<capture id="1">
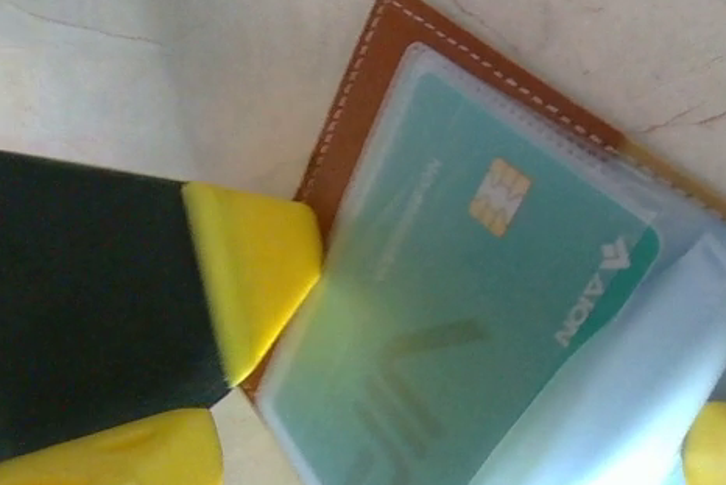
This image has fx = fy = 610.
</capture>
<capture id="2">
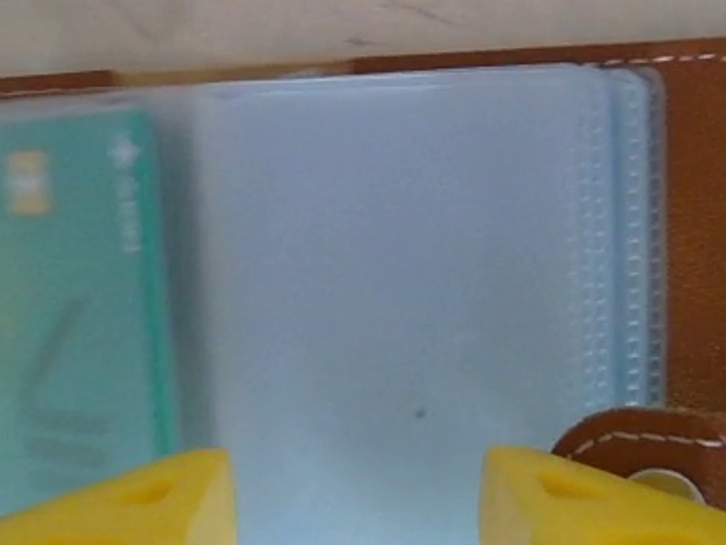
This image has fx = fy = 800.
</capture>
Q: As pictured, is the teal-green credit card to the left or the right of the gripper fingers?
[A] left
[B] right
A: [A] left
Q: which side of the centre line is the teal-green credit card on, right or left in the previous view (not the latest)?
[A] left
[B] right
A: [B] right
